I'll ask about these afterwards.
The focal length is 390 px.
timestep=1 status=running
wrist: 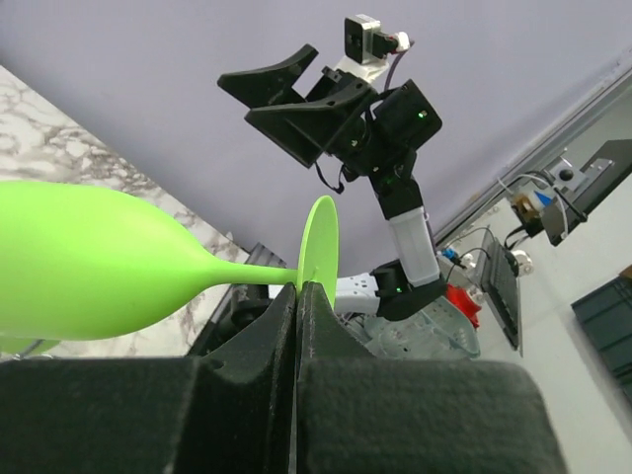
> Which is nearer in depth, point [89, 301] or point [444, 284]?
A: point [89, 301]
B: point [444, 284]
A
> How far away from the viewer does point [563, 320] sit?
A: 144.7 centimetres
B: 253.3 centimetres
B
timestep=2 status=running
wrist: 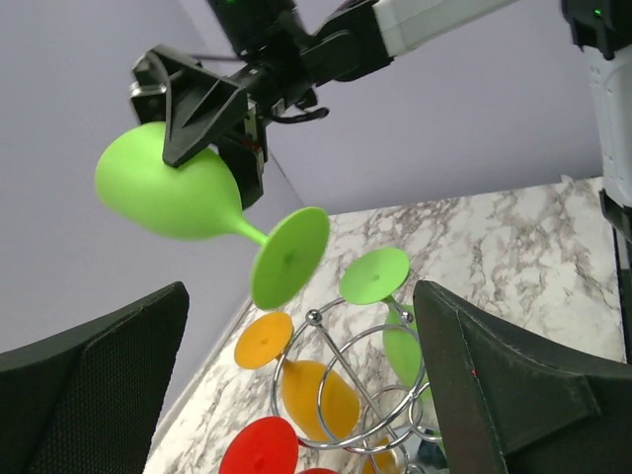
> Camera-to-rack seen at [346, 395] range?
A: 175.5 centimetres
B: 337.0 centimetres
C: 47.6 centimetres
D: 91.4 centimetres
C
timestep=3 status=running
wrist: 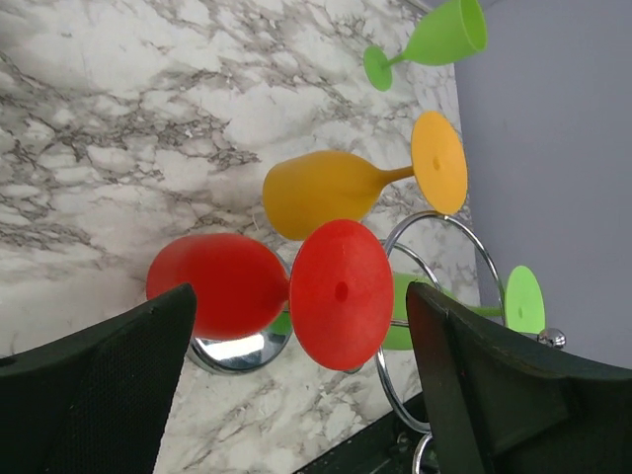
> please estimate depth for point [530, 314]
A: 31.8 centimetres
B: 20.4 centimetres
A
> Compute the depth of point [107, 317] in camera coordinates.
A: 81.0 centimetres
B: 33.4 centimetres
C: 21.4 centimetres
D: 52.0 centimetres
B
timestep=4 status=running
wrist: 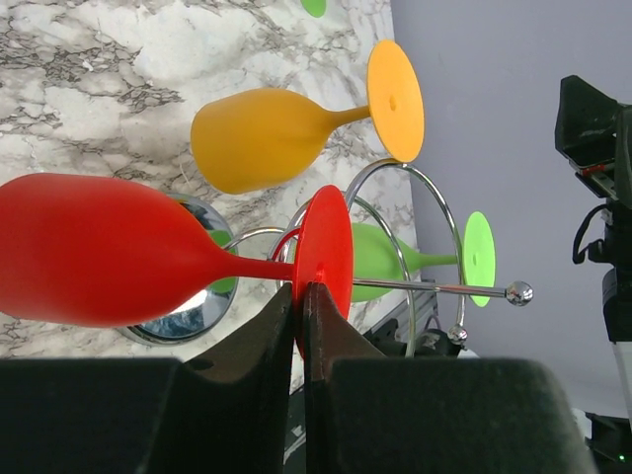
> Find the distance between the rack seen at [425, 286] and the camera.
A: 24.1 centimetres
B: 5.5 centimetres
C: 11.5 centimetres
A
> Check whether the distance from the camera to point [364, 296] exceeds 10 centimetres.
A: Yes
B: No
A
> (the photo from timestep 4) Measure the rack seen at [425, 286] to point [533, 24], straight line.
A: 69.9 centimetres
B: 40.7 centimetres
A
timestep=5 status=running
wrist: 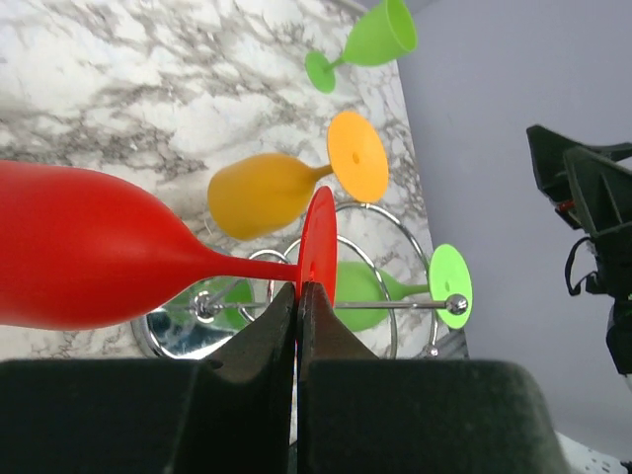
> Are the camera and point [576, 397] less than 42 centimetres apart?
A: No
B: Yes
A
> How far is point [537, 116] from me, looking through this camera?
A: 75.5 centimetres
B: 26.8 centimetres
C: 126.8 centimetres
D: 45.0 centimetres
A
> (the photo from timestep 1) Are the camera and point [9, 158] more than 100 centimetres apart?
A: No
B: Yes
A
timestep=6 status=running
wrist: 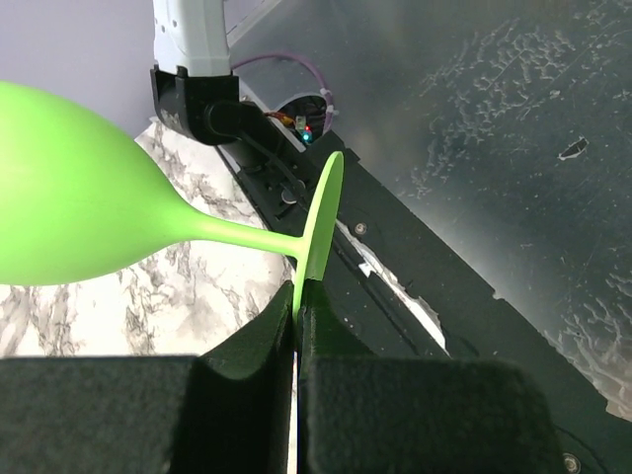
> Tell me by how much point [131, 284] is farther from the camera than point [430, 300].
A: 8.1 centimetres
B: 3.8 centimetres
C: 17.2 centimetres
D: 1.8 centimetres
C
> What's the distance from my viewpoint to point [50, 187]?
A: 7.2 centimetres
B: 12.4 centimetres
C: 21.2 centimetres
B
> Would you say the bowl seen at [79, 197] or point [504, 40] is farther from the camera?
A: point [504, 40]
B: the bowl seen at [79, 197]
A
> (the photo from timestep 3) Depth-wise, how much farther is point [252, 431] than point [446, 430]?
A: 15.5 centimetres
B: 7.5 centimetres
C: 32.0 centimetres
C
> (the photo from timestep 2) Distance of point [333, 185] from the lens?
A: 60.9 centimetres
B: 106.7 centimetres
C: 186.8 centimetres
B
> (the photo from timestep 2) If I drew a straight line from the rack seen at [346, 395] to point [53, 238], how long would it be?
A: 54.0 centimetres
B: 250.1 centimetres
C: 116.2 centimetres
A
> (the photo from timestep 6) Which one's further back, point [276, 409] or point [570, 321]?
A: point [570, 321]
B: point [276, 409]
A
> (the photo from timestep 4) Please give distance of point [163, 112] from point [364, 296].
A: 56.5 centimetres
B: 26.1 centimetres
B
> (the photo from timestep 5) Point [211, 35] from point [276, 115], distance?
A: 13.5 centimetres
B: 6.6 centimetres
A
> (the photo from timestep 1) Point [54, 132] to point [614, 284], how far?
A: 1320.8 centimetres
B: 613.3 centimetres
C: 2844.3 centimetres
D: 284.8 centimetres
D
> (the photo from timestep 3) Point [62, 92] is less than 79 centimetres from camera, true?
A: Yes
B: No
A
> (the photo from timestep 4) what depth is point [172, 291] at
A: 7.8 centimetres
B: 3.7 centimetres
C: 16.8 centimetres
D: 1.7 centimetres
C
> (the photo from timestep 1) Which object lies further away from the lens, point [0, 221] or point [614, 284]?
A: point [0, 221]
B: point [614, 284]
B
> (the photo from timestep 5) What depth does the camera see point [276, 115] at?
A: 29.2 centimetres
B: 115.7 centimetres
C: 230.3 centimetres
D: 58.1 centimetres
D
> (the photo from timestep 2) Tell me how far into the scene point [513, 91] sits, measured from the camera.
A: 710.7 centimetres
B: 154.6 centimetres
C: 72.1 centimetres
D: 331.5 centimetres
C
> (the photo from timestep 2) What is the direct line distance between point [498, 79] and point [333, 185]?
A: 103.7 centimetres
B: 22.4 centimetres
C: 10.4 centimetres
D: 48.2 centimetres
D
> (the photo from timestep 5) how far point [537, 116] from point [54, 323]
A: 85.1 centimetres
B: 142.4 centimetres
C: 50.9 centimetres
A
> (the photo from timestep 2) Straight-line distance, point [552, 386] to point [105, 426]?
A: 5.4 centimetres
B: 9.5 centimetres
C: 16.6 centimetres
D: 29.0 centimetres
B
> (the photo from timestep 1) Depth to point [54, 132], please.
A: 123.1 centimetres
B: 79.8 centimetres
B
